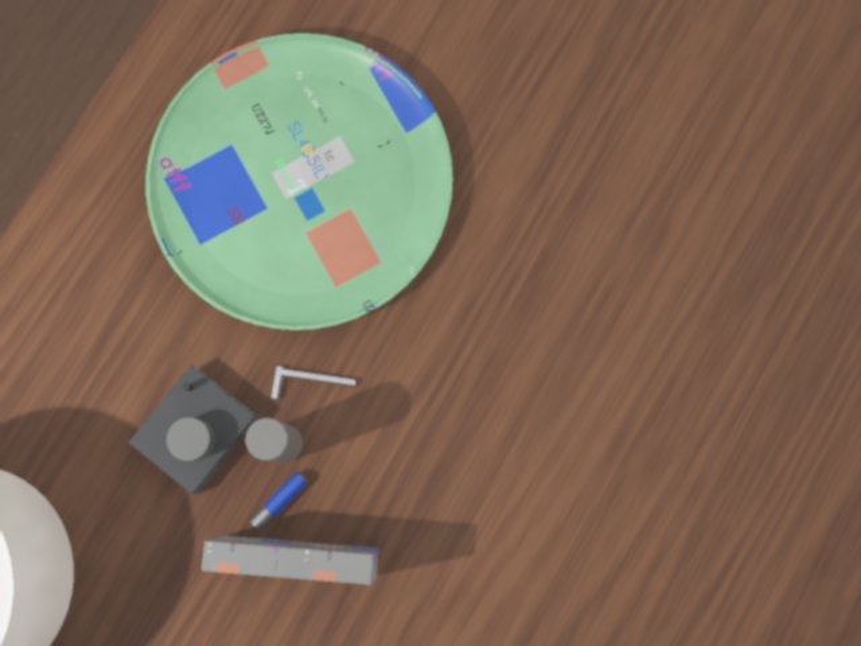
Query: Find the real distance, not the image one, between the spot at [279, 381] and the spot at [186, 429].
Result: Around 0.070 m.
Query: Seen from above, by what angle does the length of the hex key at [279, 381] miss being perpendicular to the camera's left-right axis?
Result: Around 83°.
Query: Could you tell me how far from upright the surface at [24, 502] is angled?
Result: Around 1°.
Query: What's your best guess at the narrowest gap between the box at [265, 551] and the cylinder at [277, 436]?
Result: Around 0.050 m.
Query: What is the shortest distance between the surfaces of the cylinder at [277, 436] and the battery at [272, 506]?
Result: Around 0.008 m.
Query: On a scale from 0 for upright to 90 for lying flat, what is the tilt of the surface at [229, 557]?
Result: Around 90°.
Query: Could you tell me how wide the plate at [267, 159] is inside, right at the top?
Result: Around 0.202 m.
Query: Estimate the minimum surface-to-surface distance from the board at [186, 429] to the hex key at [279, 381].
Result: Around 0.015 m.
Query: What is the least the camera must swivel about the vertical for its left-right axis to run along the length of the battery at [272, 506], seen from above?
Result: Around 46°.
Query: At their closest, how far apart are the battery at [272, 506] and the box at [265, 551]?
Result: Around 0.005 m.
